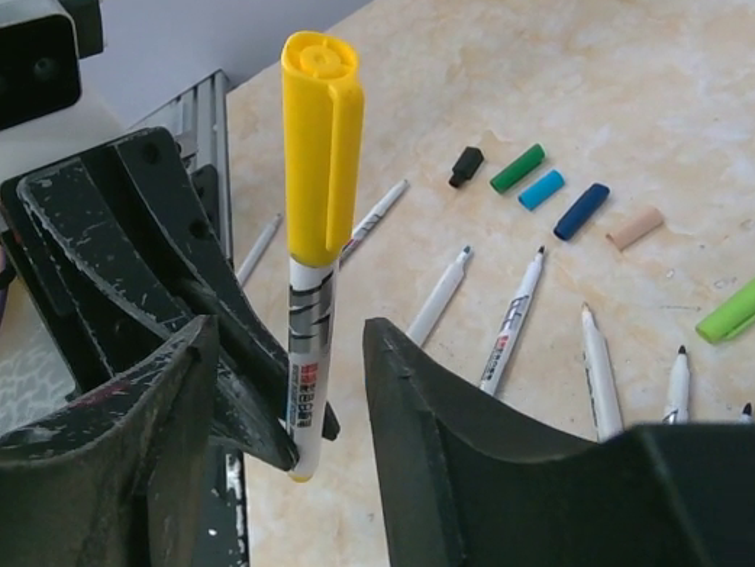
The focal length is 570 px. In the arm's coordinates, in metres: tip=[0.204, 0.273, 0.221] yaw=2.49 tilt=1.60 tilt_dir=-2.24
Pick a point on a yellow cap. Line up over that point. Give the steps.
Yellow cap: pixel (322, 89)
Going straight down, the gripper lands at: (499, 532)
Error right in the image ≈ 0.043 m (measured parallel to the ground, though from here the point appears left of the landing spot)
Error up in the image ≈ -0.012 m (measured parallel to the ground, though from here the point appears above the landing spot)
Image right, in the arm's axes = (cos(yaw), sin(yaw)) = (cos(2.49), sin(2.49)) = (-0.795, 0.606)
Image up, in the arm's axes = (-sin(yaw), cos(yaw)) = (-0.606, -0.795)
Move = error right × image right + error up × image up = 0.043 × (-0.795, 0.606) + (-0.012) × (-0.606, -0.795) = (-0.027, 0.036) m
Target = tip + move = (0.204, 0.273) + (-0.027, 0.036) = (0.177, 0.309) m
Length of the move = √((-0.027)² + 0.036²) = 0.045 m
Already lined up (within 0.02 m)? 0.045 ≥ 0.02, so no
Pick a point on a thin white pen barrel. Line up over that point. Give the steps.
Thin white pen barrel: pixel (312, 295)
Going straight down, the gripper lands at: (499, 532)
Error right in the image ≈ 0.020 m (measured parallel to the ground, though from here the point appears left of the landing spot)
Error up in the image ≈ -0.015 m (measured parallel to the ground, though from here the point appears above the landing spot)
Image right, in the arm's axes = (cos(yaw), sin(yaw)) = (cos(2.49), sin(2.49)) = (-0.795, 0.606)
Image up, in the arm's axes = (-sin(yaw), cos(yaw)) = (-0.606, -0.795)
Move = error right × image right + error up × image up = 0.020 × (-0.795, 0.606) + (-0.015) × (-0.606, -0.795) = (-0.007, 0.024) m
Target = tip + move = (0.204, 0.273) + (-0.007, 0.024) = (0.197, 0.297) m
Length of the move = √((-0.007)² + 0.024²) = 0.025 m
Already lined up (within 0.02 m)? 0.025 ≥ 0.02, so no
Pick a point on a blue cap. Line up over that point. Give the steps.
Blue cap: pixel (549, 183)
Going straight down, the gripper lands at: (499, 532)
Error right in the image ≈ 0.085 m
Error up in the image ≈ 0.204 m
Image right, in the arm's axes = (cos(yaw), sin(yaw)) = (cos(2.49), sin(2.49)) = (-0.795, 0.606)
Image up, in the arm's axes = (-sin(yaw), cos(yaw)) = (-0.606, -0.795)
Move = error right × image right + error up × image up = 0.085 × (-0.795, 0.606) + 0.204 × (-0.606, -0.795) = (-0.191, -0.111) m
Target = tip + move = (0.204, 0.273) + (-0.191, -0.111) = (0.013, 0.162) m
Length of the move = √((-0.191)² + (-0.111)²) = 0.221 m
Already lined up (within 0.02 m)? 0.221 ≥ 0.02, so no
